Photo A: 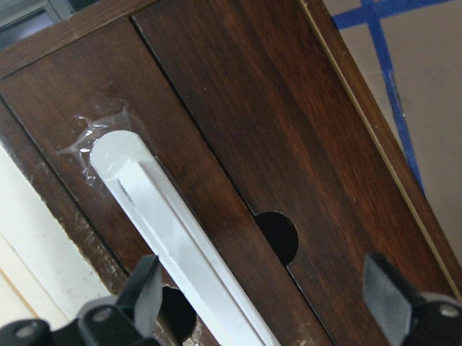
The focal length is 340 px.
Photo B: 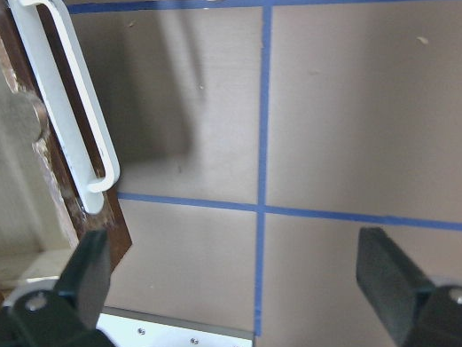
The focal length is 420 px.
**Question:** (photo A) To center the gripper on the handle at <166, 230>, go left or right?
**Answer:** left

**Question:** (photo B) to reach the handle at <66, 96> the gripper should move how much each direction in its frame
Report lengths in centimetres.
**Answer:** left 11.9 / up 3.7 / forward 16.6

